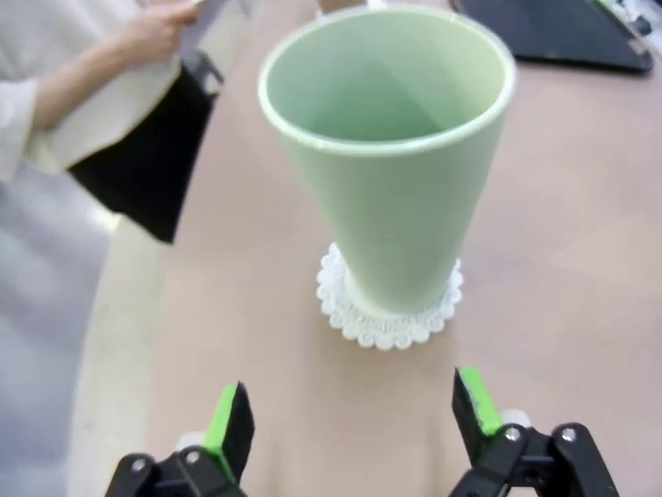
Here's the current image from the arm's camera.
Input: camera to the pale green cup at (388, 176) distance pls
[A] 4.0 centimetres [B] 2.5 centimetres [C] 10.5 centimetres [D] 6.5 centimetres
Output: [C] 10.5 centimetres
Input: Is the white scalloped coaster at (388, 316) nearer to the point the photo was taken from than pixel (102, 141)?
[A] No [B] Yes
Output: [B] Yes
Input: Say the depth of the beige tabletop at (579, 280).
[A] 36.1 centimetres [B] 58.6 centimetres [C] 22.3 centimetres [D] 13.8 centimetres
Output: [C] 22.3 centimetres
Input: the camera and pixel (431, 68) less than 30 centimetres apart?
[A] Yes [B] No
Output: [A] Yes
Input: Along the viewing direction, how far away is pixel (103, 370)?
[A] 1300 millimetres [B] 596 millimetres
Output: [A] 1300 millimetres
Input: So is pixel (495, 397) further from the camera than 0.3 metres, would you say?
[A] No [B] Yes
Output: [A] No
